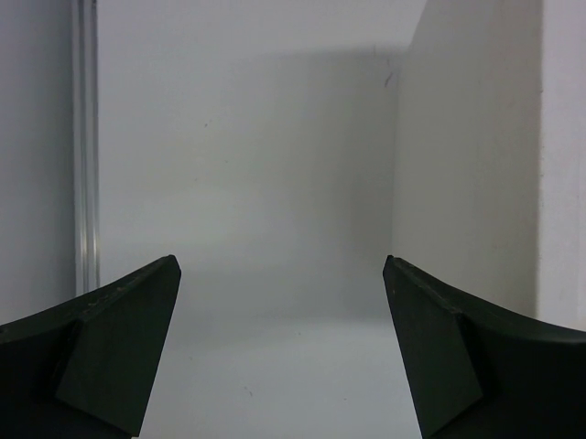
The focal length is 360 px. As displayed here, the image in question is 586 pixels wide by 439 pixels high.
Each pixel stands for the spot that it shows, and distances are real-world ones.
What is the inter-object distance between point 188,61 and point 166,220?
0.191m

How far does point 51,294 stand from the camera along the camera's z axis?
0.452m

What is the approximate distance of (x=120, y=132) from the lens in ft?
1.406

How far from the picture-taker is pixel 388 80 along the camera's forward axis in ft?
1.302

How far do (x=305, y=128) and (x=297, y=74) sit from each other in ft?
0.210

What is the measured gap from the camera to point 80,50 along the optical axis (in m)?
0.473

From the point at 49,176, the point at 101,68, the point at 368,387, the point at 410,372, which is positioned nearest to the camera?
the point at 410,372

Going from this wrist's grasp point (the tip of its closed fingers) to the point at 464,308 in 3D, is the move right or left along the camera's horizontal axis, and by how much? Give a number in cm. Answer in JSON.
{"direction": "right", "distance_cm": 4.8}

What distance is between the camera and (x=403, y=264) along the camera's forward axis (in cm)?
12.8

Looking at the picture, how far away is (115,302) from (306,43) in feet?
1.277

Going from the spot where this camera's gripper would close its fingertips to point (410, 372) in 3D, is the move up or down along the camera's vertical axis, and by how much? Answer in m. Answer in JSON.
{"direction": "down", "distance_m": 0.032}

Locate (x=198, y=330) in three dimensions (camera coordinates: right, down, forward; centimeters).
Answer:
(-11.1, 12.5, 40.4)

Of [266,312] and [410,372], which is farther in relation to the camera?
[266,312]

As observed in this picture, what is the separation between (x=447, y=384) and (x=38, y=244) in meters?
0.515

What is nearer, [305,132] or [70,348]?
[70,348]

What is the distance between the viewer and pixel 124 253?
419 mm

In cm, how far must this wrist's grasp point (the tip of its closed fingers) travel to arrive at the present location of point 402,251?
22.5

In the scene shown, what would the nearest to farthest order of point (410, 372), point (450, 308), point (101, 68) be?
point (450, 308) < point (410, 372) < point (101, 68)

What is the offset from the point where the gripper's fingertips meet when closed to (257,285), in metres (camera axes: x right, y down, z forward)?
(-0.036, 0.055, 0.250)

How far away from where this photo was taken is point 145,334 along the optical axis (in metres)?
0.117

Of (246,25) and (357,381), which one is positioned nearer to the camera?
(357,381)

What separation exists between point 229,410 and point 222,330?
88mm

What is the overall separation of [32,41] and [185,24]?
0.215 metres

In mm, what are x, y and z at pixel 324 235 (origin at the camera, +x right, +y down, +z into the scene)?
(31, 17, 394)

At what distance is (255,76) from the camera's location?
0.414 m

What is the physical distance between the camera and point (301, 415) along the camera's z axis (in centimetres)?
38.5

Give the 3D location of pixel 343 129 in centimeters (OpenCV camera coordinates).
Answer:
(5.3, -10.1, 39.9)
